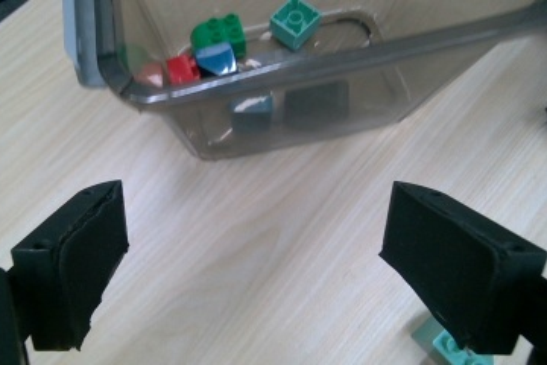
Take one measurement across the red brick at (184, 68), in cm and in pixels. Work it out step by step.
Actual size ≈ 2.4 cm
Opposite edges: (169, 73), (196, 65)
Size in pixels = √((196 - 169)² + (73 - 65)²) = 28 px
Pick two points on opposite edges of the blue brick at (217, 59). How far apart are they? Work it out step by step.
Actual size ≈ 3.1 cm
Opposite edges: (199, 66), (235, 54)
Size in pixels = √((235 - 199)² + (66 - 54)²) = 38 px
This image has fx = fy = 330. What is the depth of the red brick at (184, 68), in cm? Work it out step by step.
Distance = focal length · actual size / size in pixels = 330 · 2.4 / 28 = 28.3 cm
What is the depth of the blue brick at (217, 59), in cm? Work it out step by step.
Distance = focal length · actual size / size in pixels = 330 · 3.1 / 38 = 26.9 cm
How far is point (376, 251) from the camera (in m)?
0.246
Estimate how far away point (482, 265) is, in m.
0.065
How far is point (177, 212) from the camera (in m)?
0.269
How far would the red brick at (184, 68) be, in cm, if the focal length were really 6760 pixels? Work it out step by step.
Distance = focal length · actual size / size in pixels = 6760 · 2.4 / 28 = 579.4 cm
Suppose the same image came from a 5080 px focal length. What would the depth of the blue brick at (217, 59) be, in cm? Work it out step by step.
Distance = focal length · actual size / size in pixels = 5080 · 3.1 / 38 = 414.4 cm
